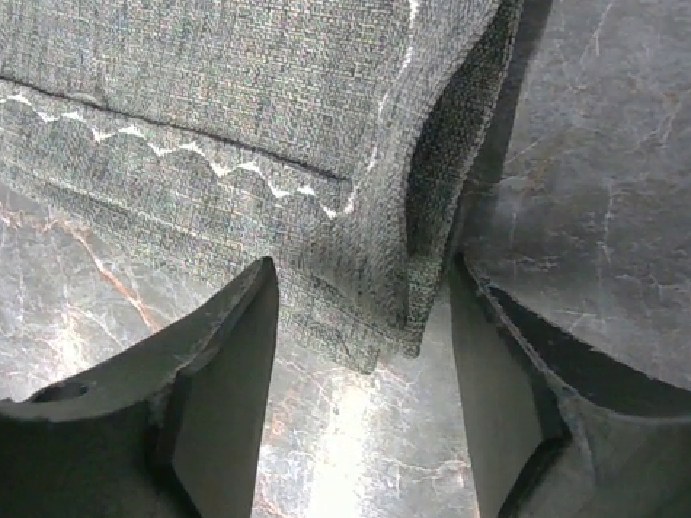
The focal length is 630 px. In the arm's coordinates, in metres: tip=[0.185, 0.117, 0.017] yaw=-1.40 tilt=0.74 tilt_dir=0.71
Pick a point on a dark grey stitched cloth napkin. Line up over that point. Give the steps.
Dark grey stitched cloth napkin: at (186, 31)
Going straight down, the gripper lands at: (364, 272)
Error right in the image ≈ -0.055 m
Error up in the image ≈ 0.055 m
Image right, in the arm's axes = (cos(yaw), sin(yaw)) = (cos(-1.40), sin(-1.40)) = (0.170, -0.985)
Image up, in the arm's axes = (-sin(yaw), cos(yaw)) = (0.985, 0.170)
Move = error right · image right + error up · image up = -0.055 · (0.170, -0.985) + 0.055 · (0.985, 0.170) = (0.045, 0.064) m
New position = tip + move = (0.185, 0.117) + (0.045, 0.064) = (0.230, 0.181) m
Length of the move = √(0.045² + 0.064²) = 0.078 m
Already lined up (within 0.02 m)? 0.078 ≥ 0.02, so no
